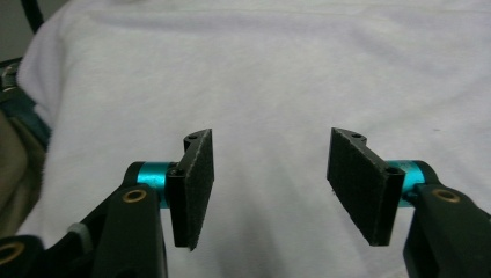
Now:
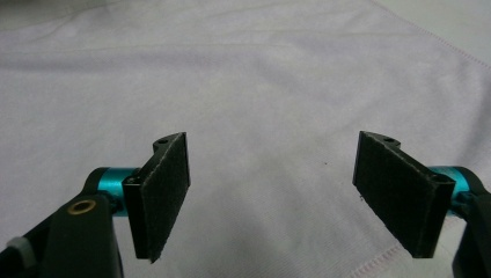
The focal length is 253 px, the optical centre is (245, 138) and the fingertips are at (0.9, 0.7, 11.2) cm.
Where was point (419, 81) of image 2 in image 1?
out of view
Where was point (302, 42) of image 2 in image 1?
[398, 16]
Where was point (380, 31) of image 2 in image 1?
[483, 10]
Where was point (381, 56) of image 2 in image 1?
[487, 34]
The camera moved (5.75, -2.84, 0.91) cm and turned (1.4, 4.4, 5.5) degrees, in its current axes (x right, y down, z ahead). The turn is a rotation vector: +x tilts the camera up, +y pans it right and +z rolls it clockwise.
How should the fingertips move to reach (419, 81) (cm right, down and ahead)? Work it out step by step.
Same point in image 1: out of view, so can't triangulate
Estimated depth: about 19.7 cm
Right of the camera: about 13.8 cm
Down from the camera: about -4.5 cm
Offset = (right, down, depth) - fingertips = (13.8, -4.5, 19.7) - (0.9, 0.7, 11.2) = (12.9, -5.2, 8.5) cm
Is that point where the fingertips would close? no
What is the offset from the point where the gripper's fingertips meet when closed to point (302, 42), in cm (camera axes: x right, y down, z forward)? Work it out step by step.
Same point in image 1: (398, 16)
Lens distortion: small
Corrected for the turn = (398, 16) rotated by (-1.4, -4.4, -5.5) degrees = (360, 16)
Disparity in x = 360 - 302 = 58 px
Pixels from centre = 360 - 245 = 115 px
Depth = (focal length * move right - pixels from centre * move ahead) / disparity = (253 * 5.75 - 115 * 0.91) / 58 = (1454.75 - 104.65) / 58 = 1350.1 / 58 = 23.3 cm
Right of the camera: about 5.3 cm
Down from the camera: about -9.0 cm
Offset = (right, down, depth) - fingertips = (5.3, -9.0, 23.3) - (0.9, 0.7, 11.2) = (4.4, -9.7, 12.1) cm
Is that point where the fingertips would close? no
